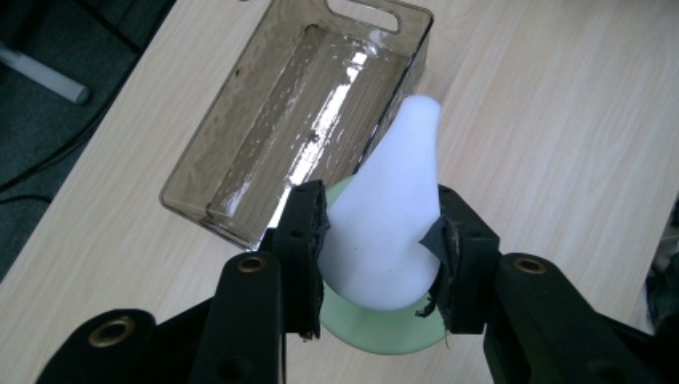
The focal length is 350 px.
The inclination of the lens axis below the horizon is 75 deg.
